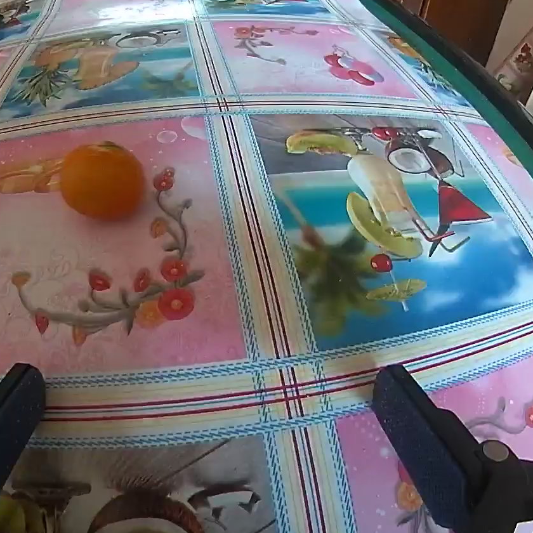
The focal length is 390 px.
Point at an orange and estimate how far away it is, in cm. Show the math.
Position in the image: (103, 175)
Edges: (94, 218), (110, 142)
Size in pixels = sqrt((110 - 94)^2 + (218 - 142)^2) = 78 px
Physical size ≈ 2.7 cm
Distance from the camera = focal length * physical size / size in pixels = 390 * 2.7 / 78 = 13.5 cm
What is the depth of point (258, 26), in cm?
26.3
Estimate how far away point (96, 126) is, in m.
0.179
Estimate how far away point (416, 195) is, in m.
0.155
